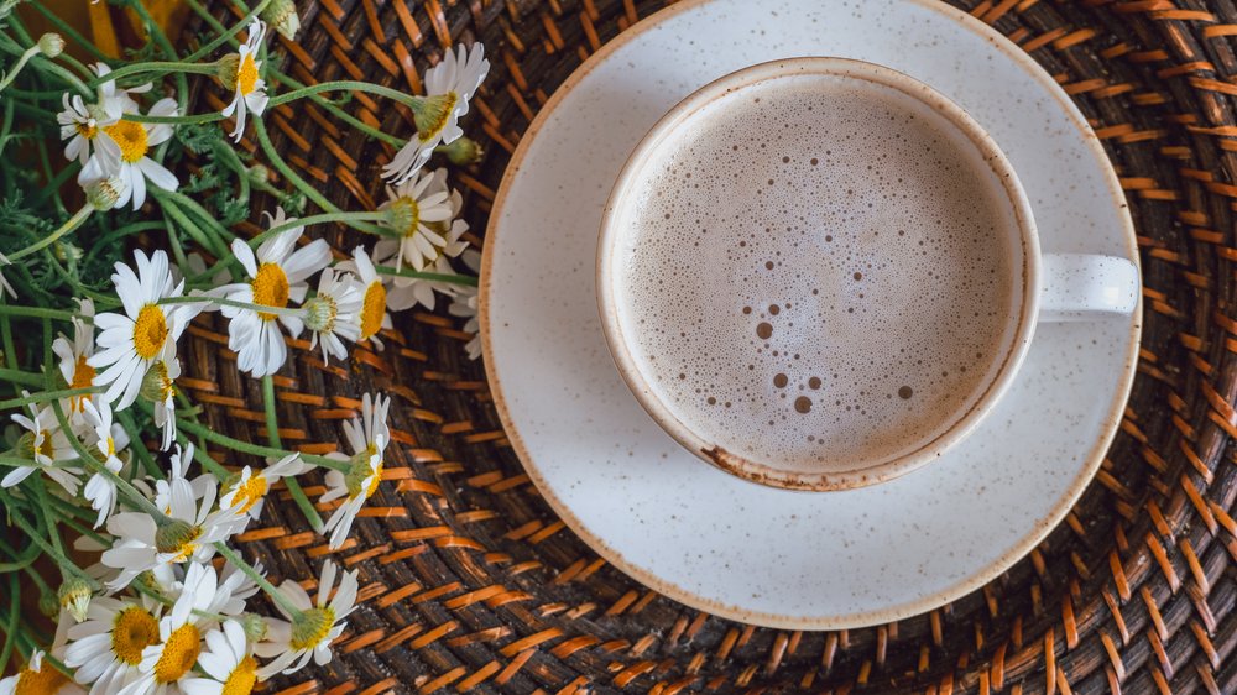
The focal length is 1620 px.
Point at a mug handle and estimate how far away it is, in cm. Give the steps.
Pixel: (1086, 287)
Edges: (1040, 289), (1139, 285)
Apparent size = √((1139 − 1040)² + (289 − 285)²) = 99 px
Actual size ≈ 2.0 cm
Depth = focal length × actual size ÷ apparent size = 1620 × 2.0 ÷ 99 = 32.7 cm
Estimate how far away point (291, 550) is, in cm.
36.9
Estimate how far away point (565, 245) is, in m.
0.361
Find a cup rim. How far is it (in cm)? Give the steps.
Pixel: (763, 469)
Edges: (600, 239), (1038, 313)
Apparent size = √((1038 − 600)² + (313 − 239)²) = 444 px
Actual size ≈ 9.2 cm
Depth = focal length × actual size ÷ apparent size = 1620 × 9.2 ÷ 444 = 33.6 cm
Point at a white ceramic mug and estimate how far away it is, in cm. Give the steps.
Pixel: (1023, 281)
Edges: (600, 255), (1134, 299)
Apparent size = √((1134 − 600)² + (299 − 255)²) = 536 px
Actual size ≈ 11.2 cm
Depth = focal length × actual size ÷ apparent size = 1620 × 11.2 ÷ 536 = 33.9 cm
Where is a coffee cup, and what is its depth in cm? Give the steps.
Pixel: (830, 273)
Edges: (600, 259), (1134, 292)
Apparent size = √((1134 − 600)² + (292 − 259)²) = 535 px
Actual size ≈ 11.5 cm
Depth = focal length × actual size ÷ apparent size = 1620 × 11.5 ÷ 535 = 34.8 cm
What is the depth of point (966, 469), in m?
0.360
